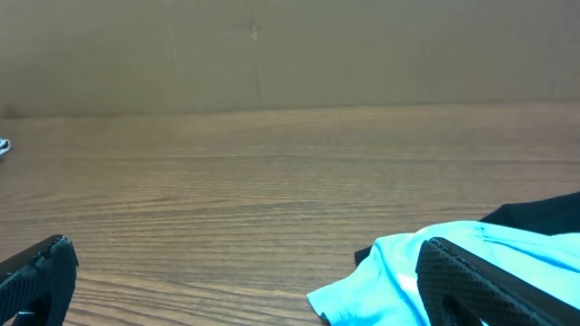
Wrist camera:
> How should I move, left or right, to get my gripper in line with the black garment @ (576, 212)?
right
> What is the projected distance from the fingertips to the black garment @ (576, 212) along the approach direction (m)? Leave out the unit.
0.192
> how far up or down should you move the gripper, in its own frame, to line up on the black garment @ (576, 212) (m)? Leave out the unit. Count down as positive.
0.138
